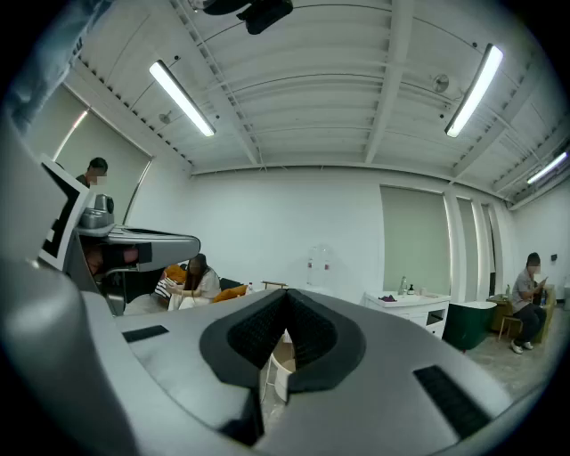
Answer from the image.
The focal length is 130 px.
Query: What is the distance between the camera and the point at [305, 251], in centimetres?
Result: 190.9
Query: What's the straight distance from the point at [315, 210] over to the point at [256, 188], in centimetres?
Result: 119.2
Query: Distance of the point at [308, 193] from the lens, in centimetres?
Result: 219.2
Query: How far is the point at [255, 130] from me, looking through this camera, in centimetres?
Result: 188.6
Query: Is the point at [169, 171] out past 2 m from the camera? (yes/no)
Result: Yes
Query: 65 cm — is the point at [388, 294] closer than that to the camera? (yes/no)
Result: No
